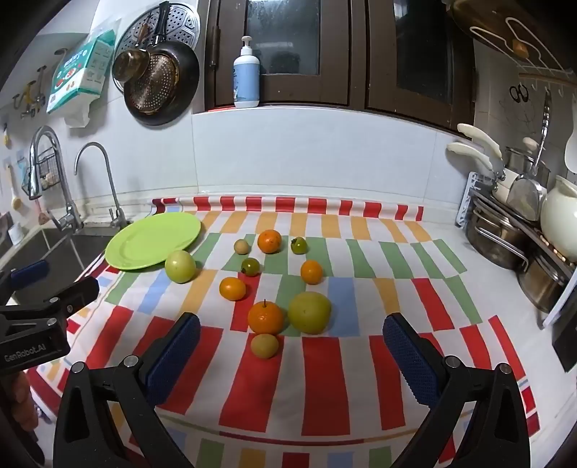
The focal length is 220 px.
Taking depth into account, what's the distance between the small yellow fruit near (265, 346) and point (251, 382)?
4.2 cm
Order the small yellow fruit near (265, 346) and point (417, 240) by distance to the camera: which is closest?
the small yellow fruit near (265, 346)
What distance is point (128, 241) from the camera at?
39.3 cm
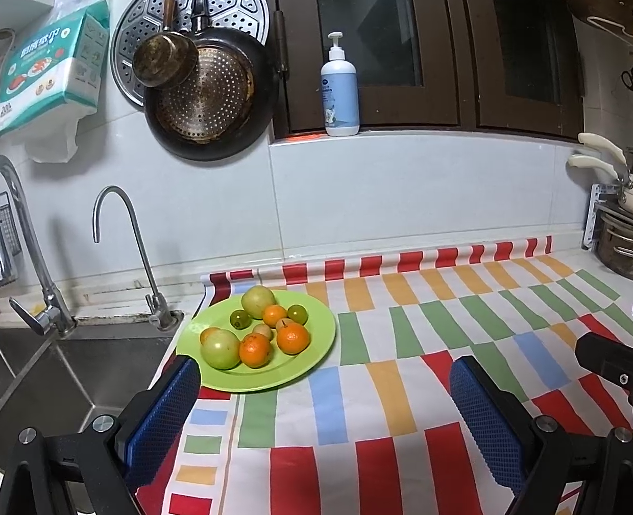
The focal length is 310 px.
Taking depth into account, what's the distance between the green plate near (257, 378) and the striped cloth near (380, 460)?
16.7 cm
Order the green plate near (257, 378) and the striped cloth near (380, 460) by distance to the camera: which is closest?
the striped cloth
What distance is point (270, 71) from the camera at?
42.7 cm
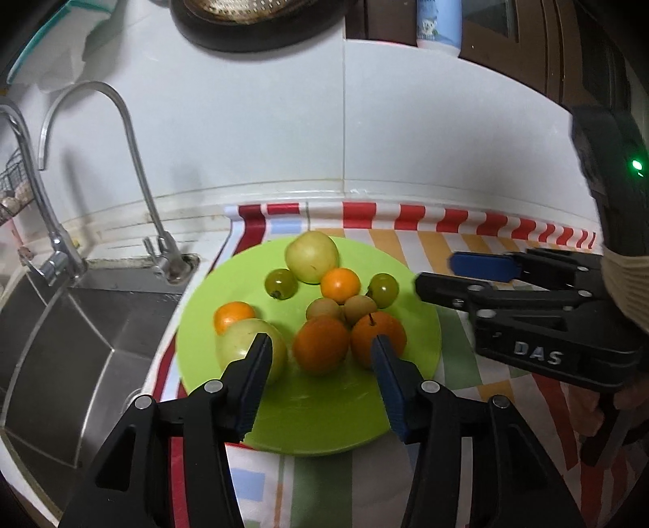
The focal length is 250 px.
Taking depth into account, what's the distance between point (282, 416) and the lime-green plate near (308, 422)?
1.7 cm
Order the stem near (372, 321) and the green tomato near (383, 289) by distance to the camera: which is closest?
the stem
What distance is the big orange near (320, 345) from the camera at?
15.2 cm
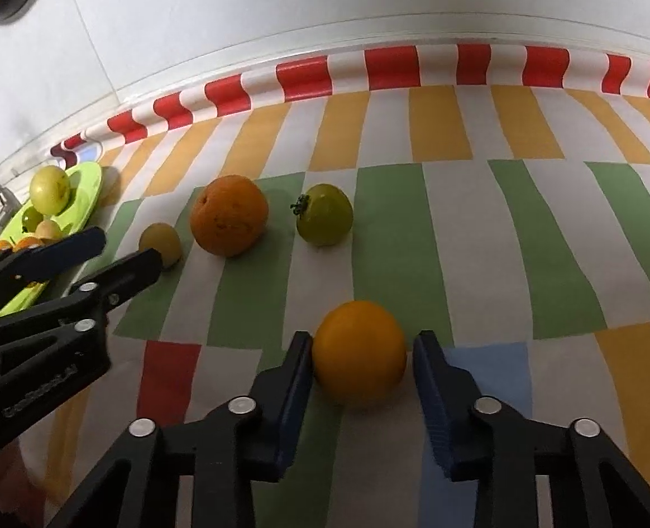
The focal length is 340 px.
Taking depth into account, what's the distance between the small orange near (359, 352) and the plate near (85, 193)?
29.9 cm
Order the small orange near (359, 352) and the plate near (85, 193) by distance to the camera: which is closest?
the small orange
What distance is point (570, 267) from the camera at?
12.8 cm
